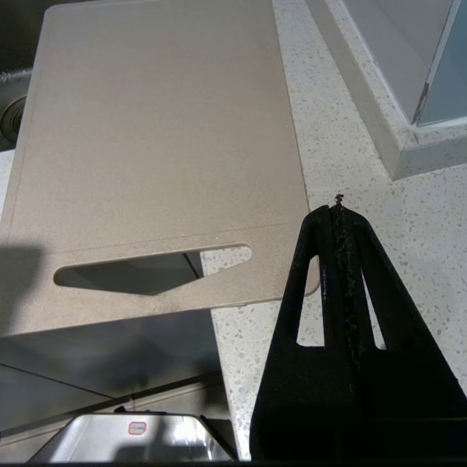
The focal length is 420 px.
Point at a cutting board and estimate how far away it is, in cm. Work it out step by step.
Position in the image: (155, 172)
Opposite edges: (11, 173), (295, 135)
Span in the image = √((295 − 11)² + (173 − 135)²) = 287 px
Real span ≈ 24.9 cm
Depth = focal length × real span / span in the image = 420 × 24.9 / 287 = 36.4 cm
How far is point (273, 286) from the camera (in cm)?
31.2
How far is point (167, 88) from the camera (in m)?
0.40
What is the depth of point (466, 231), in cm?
33.1
